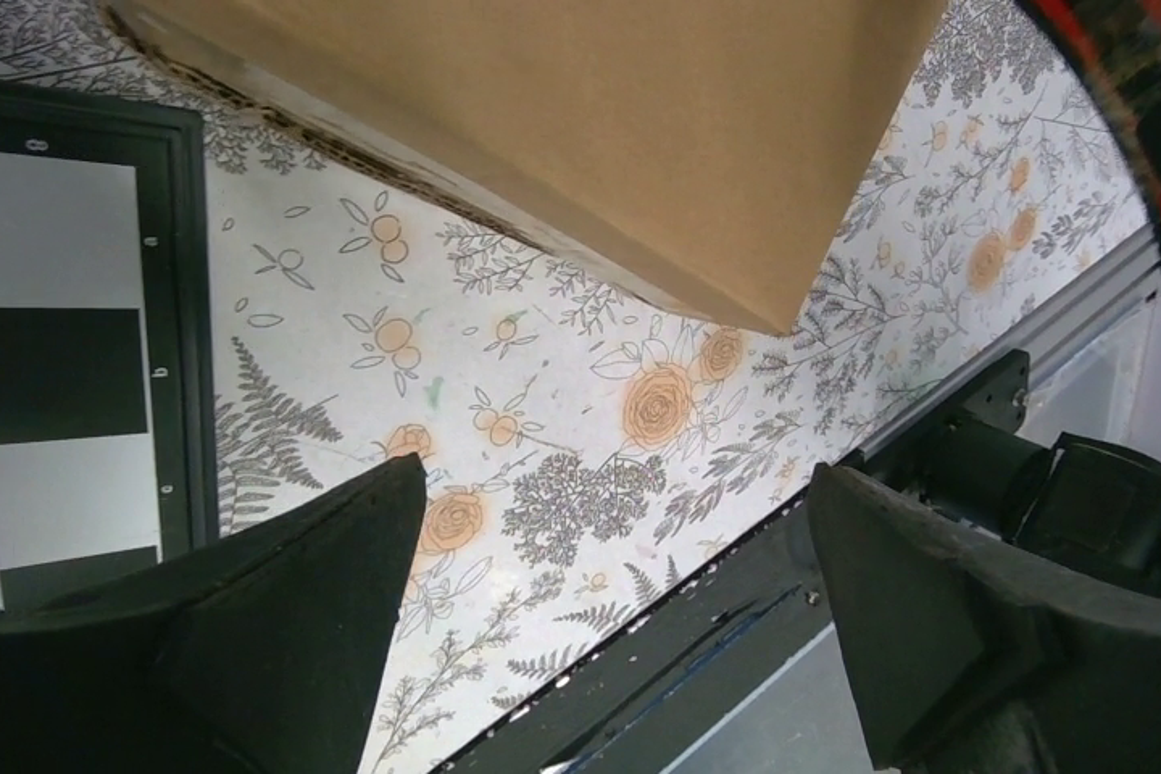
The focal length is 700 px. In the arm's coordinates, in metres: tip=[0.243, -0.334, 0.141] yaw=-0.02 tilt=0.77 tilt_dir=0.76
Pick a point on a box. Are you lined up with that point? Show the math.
Box: pixel (645, 133)
Spot straight below the gripper: (414, 340)
Error right in the image ~ 0.028 m
Error up in the image ~ 0.071 m
Image right, in the arm's axes = (cos(yaw), sin(yaw)) = (cos(-0.02), sin(-0.02)) = (1.000, -0.020)
Image up, in the arm's axes = (-sin(yaw), cos(yaw)) = (0.020, 1.000)
Move = error right * image right + error up * image up = 0.028 * (1.000, -0.020) + 0.071 * (0.020, 1.000) = (0.029, 0.070) m
Goal = tip + move = (0.243, -0.334) + (0.029, 0.070) = (0.272, -0.264) m
Length of the move = sqrt(0.029**2 + 0.070**2) = 0.076 m
Lined up (within 0.02 m)? 0.076 >= 0.02, so no
